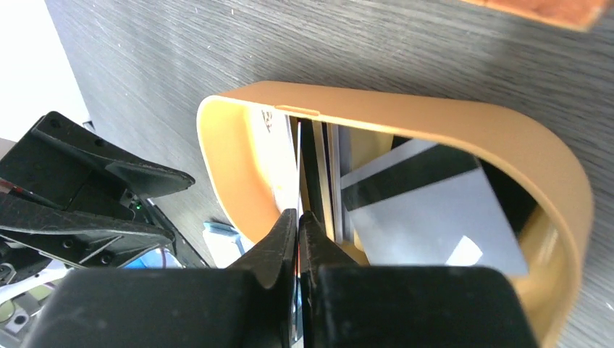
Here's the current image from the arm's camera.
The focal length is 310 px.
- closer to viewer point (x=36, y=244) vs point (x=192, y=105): point (x=36, y=244)
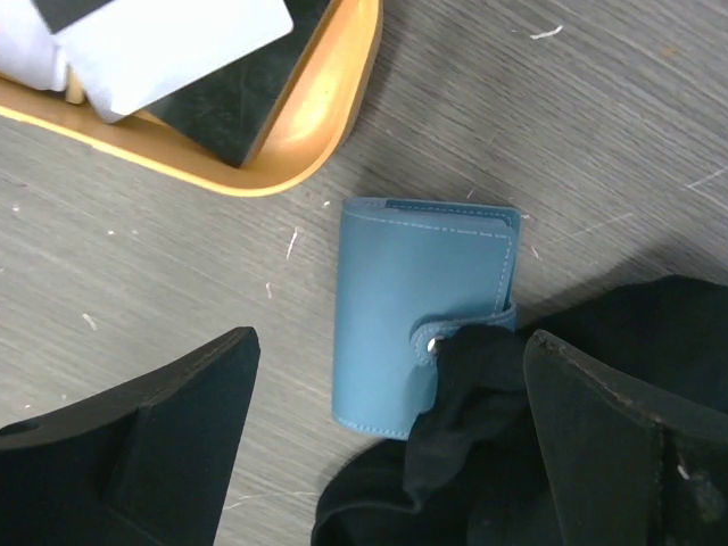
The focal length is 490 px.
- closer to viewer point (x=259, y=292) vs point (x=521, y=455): point (x=521, y=455)
